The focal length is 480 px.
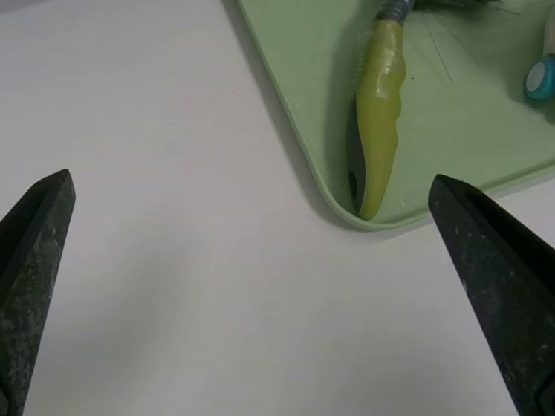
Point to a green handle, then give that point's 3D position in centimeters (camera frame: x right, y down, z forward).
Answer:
(379,107), at (5.5, -5.6, 27.5)

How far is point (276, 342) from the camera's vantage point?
10.30 inches

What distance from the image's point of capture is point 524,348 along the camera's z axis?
9.2cm

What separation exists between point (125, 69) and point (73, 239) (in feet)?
0.372

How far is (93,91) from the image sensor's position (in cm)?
28.8

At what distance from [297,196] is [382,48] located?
97 millimetres

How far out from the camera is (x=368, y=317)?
10.71 inches

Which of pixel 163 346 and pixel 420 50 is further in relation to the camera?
pixel 420 50

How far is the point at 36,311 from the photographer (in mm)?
90

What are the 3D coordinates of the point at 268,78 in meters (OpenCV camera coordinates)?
(-0.006, -0.082, 0.305)

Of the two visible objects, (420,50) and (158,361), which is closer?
(158,361)

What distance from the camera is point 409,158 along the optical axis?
0.984ft

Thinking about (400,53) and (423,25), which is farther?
(423,25)

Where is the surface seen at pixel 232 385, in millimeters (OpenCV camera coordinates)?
(-24, 94, 252)

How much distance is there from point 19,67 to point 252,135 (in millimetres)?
156

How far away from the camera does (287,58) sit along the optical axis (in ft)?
1.013

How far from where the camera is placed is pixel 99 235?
0.264 meters

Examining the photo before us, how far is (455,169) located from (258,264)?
0.132 m
